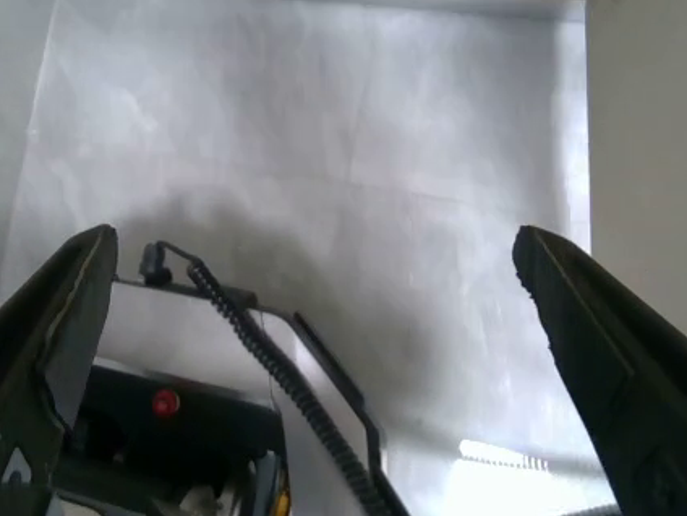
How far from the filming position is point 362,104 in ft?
2.593

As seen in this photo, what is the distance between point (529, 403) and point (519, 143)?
1.166 feet

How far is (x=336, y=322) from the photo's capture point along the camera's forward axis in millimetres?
784

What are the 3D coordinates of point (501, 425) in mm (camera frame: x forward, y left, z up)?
(760, -215, -231)

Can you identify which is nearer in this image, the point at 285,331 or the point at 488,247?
the point at 285,331

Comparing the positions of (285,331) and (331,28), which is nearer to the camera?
(285,331)

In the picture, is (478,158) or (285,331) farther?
(478,158)

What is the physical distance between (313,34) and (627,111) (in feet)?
1.534

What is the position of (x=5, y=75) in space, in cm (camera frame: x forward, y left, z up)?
(77.4, 53.3, 28.9)

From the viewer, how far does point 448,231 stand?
770mm

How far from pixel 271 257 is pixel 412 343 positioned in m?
0.240

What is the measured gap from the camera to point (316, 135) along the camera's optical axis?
79.8 cm

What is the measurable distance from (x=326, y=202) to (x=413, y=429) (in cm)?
35.0

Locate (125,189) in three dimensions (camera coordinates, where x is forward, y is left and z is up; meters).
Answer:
(0.826, 0.354, 0.112)

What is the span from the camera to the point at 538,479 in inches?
29.70

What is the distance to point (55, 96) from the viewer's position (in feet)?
2.770

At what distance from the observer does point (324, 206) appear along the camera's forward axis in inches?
31.10

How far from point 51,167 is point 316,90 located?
1.526ft

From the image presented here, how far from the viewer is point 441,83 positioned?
30.59 inches

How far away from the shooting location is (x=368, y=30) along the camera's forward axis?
792mm

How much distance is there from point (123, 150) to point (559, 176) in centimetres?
65.6
